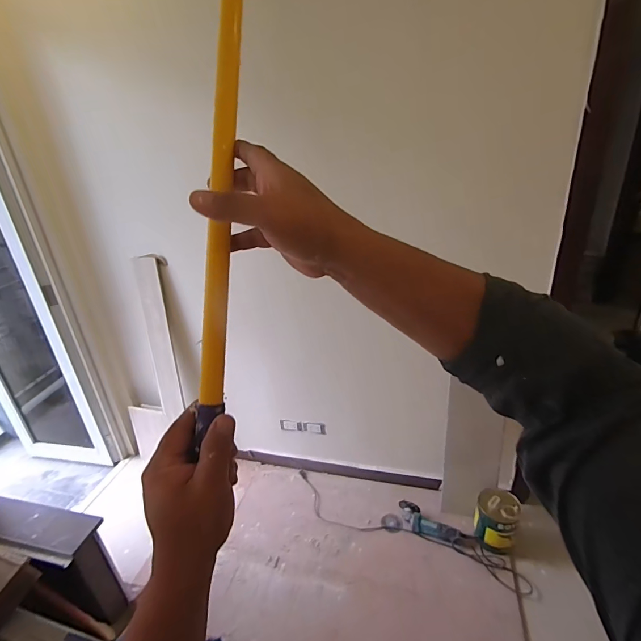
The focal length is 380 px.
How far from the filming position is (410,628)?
1334 millimetres

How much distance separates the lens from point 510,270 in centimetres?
139.1

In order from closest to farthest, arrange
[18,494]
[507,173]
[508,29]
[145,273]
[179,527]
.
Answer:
[179,527], [508,29], [507,173], [145,273], [18,494]

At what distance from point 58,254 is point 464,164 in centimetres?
172.0

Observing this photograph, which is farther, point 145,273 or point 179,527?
point 145,273

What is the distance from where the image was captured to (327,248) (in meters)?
0.29

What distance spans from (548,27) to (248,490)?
2.08m

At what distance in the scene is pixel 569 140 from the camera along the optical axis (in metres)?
1.12

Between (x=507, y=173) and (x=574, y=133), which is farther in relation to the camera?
(x=507, y=173)

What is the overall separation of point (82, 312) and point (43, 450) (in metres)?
1.09

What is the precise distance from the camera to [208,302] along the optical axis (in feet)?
1.12

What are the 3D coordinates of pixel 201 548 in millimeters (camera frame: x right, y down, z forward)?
(-93, 178, 295)

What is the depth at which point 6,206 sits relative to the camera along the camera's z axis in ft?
5.09

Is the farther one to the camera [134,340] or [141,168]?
[134,340]

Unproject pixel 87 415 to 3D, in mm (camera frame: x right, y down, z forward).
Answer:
(-1243, 508, 2009)

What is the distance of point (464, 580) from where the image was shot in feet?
4.61

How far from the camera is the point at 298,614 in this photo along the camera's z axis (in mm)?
1360

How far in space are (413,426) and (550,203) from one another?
103.0 centimetres

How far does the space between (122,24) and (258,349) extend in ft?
4.62

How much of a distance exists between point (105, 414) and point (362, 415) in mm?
1372

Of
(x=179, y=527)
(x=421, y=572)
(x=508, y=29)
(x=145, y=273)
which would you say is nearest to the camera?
(x=179, y=527)

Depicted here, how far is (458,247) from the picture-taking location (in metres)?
1.48

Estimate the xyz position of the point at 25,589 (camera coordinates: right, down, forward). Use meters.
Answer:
(-0.820, 0.747, 1.047)
